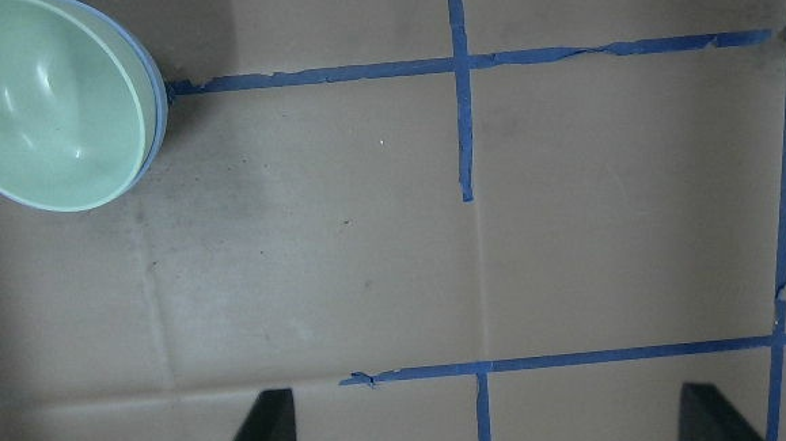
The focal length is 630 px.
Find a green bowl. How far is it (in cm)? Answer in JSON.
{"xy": [76, 92], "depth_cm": 42.4}
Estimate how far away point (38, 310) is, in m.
0.475
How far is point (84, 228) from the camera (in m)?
0.463
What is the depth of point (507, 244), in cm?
47.2
